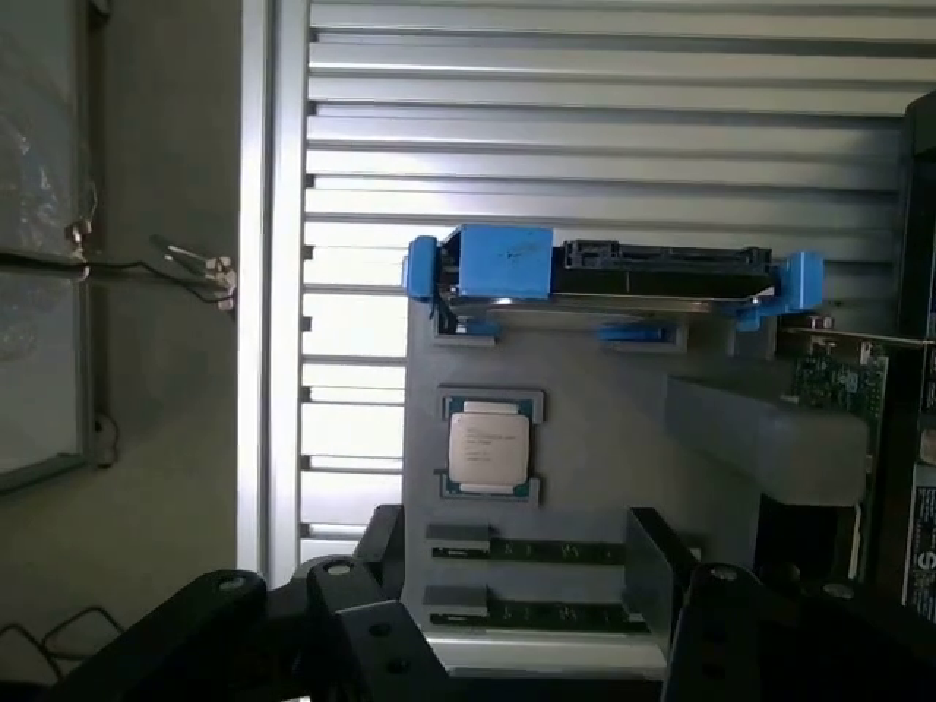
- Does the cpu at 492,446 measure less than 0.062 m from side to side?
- yes
